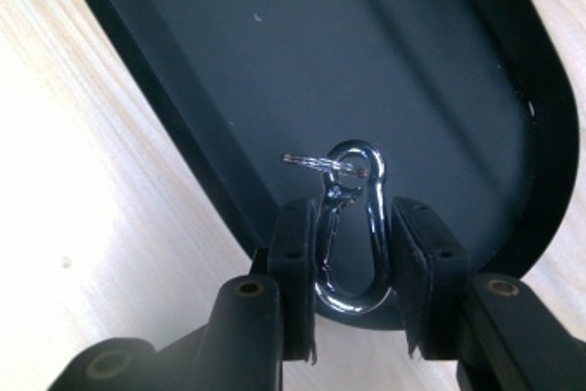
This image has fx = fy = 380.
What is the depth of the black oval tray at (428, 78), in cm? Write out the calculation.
Real span: about 18.1 cm
Edge pixels: (173, 138), (576, 138)
Apparent span = 576 - 173 = 403 px
Distance = focal length * real span / apparent span = 380 * 18.1 / 403 = 17.1 cm
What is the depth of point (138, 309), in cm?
19.0
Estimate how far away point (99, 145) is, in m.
0.184
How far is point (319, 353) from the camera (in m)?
0.193
